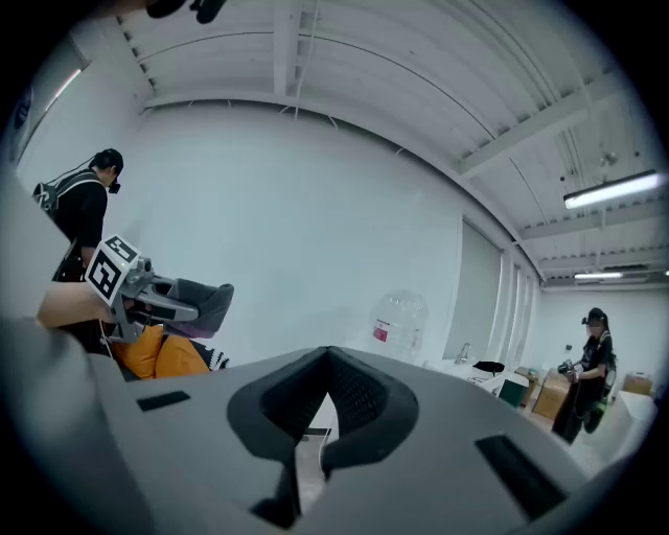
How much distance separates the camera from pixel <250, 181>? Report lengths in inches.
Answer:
38.4 in.
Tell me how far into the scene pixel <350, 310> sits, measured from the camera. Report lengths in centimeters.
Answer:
107.0 cm.
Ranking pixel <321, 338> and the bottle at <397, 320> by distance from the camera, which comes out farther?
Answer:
Pixel <321, 338>.
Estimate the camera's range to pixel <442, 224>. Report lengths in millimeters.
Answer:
1355 mm.
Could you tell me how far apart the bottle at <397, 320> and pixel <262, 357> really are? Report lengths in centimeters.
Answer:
87.2 cm.
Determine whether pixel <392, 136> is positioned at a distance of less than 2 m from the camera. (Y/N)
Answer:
Y.
